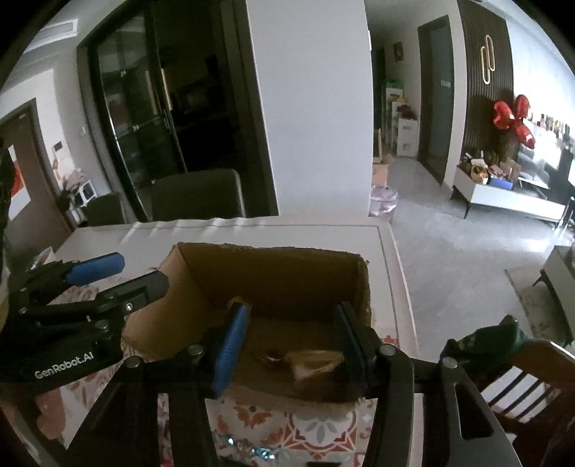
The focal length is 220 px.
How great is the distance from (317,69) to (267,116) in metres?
0.380

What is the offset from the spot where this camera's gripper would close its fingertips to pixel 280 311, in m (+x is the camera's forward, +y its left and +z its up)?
(0.179, 0.016, -0.055)

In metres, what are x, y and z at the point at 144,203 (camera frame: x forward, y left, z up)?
(1.743, 1.393, 0.416)

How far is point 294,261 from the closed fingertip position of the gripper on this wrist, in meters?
0.107

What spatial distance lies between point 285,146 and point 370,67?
2.170 feet

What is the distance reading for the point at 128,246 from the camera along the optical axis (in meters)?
0.555

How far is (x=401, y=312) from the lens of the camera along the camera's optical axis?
31.6cm

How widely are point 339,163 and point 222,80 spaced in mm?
936

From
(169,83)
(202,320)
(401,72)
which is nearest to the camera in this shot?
(202,320)

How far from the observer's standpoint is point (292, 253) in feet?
0.757

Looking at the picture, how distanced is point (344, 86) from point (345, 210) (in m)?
0.779

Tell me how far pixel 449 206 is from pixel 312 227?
6.706 ft

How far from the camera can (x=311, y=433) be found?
0.201 meters

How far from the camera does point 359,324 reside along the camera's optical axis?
0.307ft

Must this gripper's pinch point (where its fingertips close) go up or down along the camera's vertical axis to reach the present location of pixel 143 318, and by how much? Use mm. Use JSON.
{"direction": "down", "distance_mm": 42}

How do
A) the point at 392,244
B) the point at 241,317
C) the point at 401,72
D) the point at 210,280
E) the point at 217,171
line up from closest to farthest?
the point at 241,317, the point at 210,280, the point at 392,244, the point at 217,171, the point at 401,72

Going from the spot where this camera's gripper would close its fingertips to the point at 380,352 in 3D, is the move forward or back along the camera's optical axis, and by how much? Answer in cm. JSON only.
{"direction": "back", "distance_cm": 5.7}

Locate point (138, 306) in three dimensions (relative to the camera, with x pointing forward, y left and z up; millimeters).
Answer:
(103, 88, -35)

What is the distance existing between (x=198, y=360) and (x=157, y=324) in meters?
0.202

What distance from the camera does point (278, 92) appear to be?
0.957m

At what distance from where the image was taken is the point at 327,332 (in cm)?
29.8

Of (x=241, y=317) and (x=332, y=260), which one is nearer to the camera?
(x=241, y=317)

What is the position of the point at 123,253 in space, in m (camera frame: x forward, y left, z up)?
(0.533, 0.511, -0.020)

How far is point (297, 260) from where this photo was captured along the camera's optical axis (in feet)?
0.765

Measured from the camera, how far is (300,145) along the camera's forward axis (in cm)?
115.2

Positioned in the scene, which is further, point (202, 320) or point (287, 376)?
point (202, 320)

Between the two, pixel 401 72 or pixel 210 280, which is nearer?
pixel 210 280
